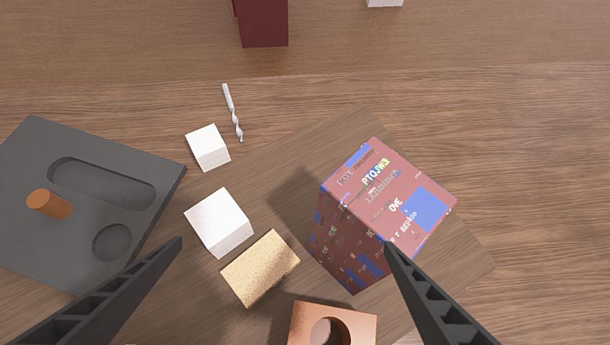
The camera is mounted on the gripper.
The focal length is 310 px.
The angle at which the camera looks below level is 63°.
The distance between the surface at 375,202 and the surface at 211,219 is 17 cm.
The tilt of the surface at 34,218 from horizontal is 0°.
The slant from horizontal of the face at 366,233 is 90°.
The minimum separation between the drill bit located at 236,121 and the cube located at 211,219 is 8 cm.
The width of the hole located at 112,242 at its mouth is 4 cm.
